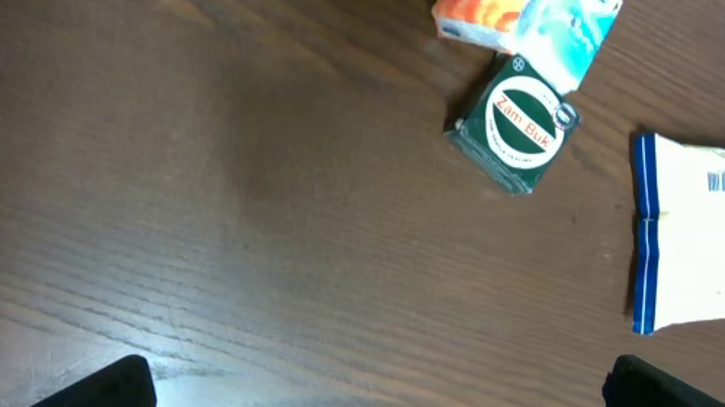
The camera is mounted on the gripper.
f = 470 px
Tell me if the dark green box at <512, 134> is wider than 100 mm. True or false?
False
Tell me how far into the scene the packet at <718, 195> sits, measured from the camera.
It's 34.4 cm away.
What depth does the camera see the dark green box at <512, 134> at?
Maybe 28.5 cm.
